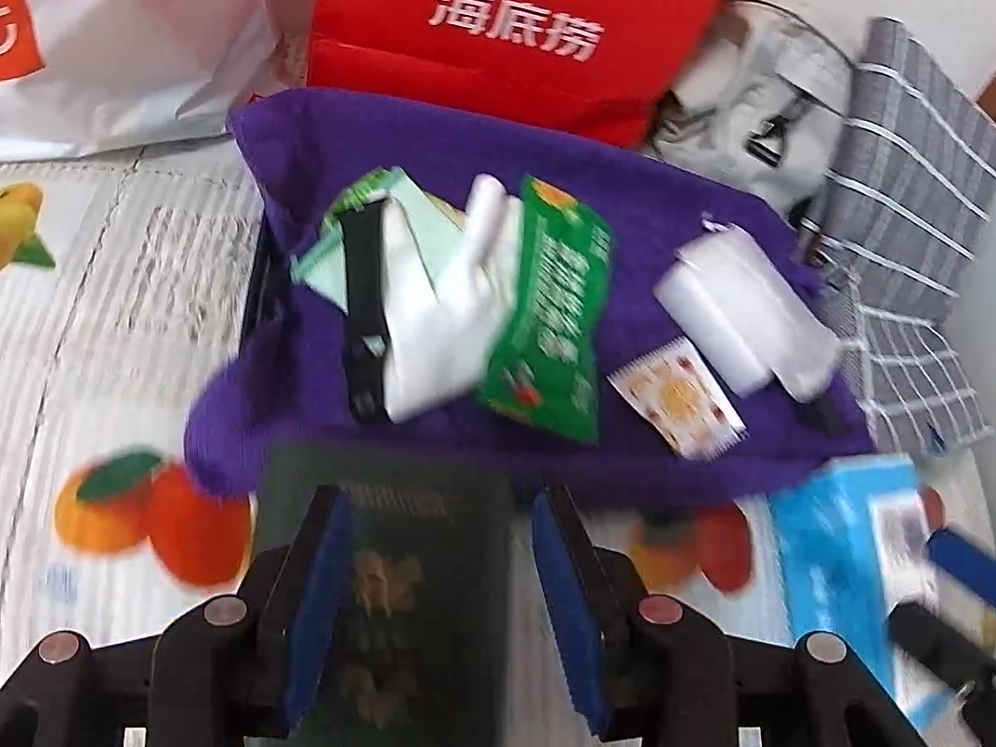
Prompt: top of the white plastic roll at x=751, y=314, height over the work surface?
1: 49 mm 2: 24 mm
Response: 1

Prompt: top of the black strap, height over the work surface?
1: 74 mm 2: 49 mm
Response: 2

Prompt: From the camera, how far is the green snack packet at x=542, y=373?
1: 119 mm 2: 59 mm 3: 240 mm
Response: 3

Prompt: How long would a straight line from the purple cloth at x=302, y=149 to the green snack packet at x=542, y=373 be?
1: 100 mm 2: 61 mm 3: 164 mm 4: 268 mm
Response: 3

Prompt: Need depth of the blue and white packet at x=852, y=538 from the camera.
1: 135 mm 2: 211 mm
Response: 2

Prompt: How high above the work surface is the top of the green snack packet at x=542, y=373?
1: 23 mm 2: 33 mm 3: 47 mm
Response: 3

